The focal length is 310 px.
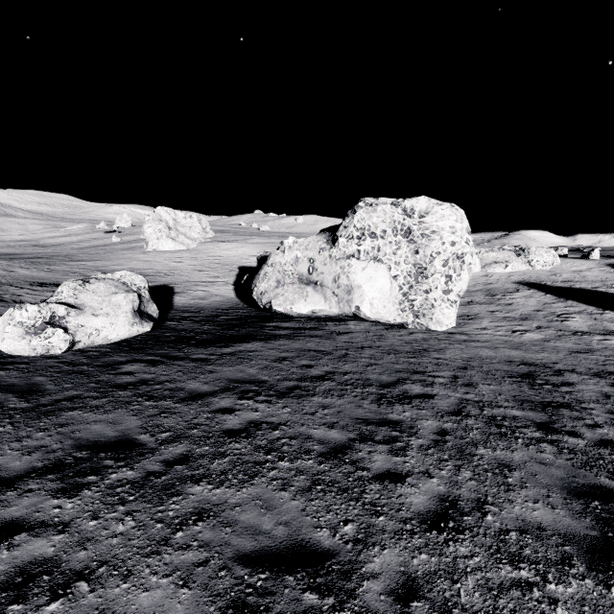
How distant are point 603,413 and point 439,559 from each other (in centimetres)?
816

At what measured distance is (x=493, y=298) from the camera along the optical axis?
2572 centimetres

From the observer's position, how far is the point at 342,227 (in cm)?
1791

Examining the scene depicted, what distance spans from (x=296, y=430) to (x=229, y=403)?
2094mm

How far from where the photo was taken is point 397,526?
4.61 metres

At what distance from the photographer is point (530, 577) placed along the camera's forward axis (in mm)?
3990

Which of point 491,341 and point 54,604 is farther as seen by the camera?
point 491,341

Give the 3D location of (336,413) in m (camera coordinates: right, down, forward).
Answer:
(0.75, 2.72, 7.88)

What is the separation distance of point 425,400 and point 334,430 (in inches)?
133

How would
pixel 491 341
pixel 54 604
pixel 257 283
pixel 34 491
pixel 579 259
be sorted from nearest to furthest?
pixel 54 604 → pixel 34 491 → pixel 491 341 → pixel 257 283 → pixel 579 259

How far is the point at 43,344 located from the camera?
10.3 metres

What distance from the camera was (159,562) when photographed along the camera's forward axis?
3.79m

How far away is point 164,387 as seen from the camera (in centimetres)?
876

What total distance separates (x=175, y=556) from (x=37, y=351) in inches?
395

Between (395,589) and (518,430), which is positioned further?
(518,430)

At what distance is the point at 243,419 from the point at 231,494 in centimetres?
235

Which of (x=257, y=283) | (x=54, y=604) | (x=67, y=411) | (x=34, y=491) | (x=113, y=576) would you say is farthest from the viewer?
(x=257, y=283)

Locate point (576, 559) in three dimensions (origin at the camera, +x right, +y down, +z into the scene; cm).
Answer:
(375, 353, 428)

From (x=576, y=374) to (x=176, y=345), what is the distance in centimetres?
1593

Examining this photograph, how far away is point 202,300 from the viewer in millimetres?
28562

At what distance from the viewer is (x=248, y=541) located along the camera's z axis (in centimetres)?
417

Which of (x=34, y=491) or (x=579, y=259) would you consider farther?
(x=579, y=259)

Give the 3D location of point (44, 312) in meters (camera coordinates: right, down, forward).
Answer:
(-8.83, 0.18, 10.34)
